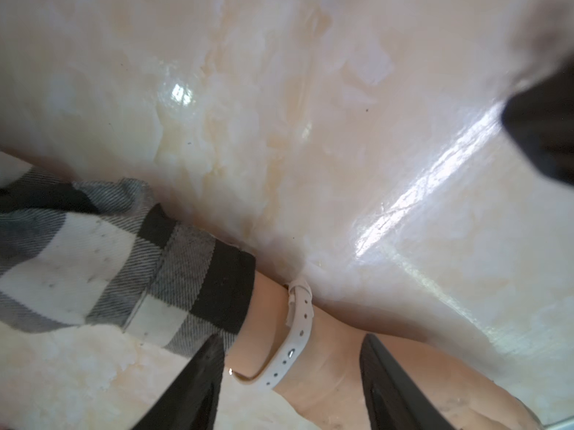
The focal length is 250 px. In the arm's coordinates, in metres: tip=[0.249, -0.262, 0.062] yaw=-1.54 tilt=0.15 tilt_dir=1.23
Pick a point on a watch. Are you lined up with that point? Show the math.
Watch: at (298, 330)
Spot straight below the gripper: (308, 263)
Gap right in the picture ≈ -0.001 m
Gap up in the picture ≈ -0.013 m
Picture right, in the arm's axes = (cos(yaw), sin(yaw)) = (cos(-1.54), sin(-1.54)) = (0.031, -1.000)
Picture up, in the arm's axes = (-sin(yaw), cos(yaw)) = (1.000, 0.031)
Move = gap right * picture right + gap up * picture up = -0.001 * (0.031, -1.000) + (-0.013) * (1.000, 0.031) = (-0.013, 0.001) m
New position = tip + move = (0.249, -0.262) + (-0.013, 0.001) = (0.236, -0.261) m
Distance to move = sqrt((-0.013)^2 + 0.001^2) = 0.013 m
Lined up (within 0.02 m)? 0.013 < 0.02, so yes
